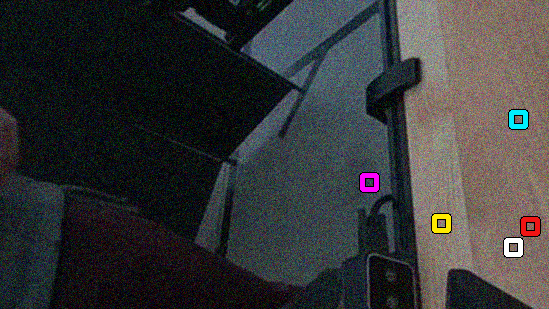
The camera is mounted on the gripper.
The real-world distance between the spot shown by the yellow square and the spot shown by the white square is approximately 0.060 m.
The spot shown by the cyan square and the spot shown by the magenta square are 1.324 m apart.
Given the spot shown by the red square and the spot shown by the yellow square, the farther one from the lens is the spot shown by the yellow square.
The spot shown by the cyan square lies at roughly 0.321 m from the camera.
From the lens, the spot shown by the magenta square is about 1.632 m away.
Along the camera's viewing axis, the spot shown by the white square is 0.288 m out.
